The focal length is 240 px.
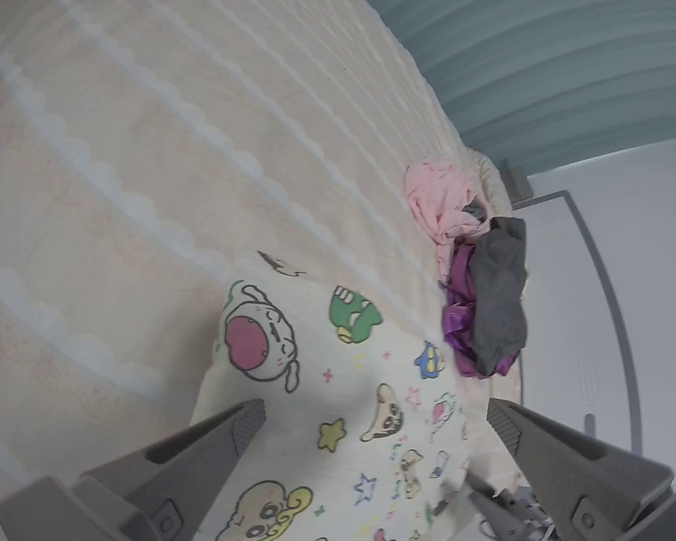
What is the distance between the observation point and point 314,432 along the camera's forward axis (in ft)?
0.365

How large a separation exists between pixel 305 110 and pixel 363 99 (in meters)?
0.166

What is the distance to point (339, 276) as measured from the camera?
0.213m

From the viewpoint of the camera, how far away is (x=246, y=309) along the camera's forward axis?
0.122m

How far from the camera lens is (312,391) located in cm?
12.3

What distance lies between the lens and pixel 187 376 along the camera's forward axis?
11.1cm

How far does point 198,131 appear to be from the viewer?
15.0 cm

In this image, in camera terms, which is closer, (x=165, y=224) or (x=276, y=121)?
(x=165, y=224)

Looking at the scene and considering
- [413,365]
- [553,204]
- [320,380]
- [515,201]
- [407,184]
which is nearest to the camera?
[320,380]

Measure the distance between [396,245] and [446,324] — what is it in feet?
0.483

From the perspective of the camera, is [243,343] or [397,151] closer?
[243,343]

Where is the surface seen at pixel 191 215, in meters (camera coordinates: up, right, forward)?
(0.034, -0.091, 0.136)

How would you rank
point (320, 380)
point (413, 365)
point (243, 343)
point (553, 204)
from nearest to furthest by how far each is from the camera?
point (243, 343), point (320, 380), point (413, 365), point (553, 204)

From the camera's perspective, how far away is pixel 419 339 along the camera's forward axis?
0.220m

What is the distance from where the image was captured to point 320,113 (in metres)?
0.252

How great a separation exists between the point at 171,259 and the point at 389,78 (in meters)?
0.602

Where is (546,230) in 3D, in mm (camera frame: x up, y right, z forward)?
(233, 1064, 940)

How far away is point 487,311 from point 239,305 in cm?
32.6

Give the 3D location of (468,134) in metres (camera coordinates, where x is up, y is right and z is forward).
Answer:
(0.869, 0.776, 1.233)

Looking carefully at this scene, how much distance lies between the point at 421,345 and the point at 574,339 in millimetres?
908

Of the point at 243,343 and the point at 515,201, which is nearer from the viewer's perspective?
the point at 243,343

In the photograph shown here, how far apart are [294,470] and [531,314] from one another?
3.611ft

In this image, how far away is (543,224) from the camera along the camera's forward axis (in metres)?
0.974
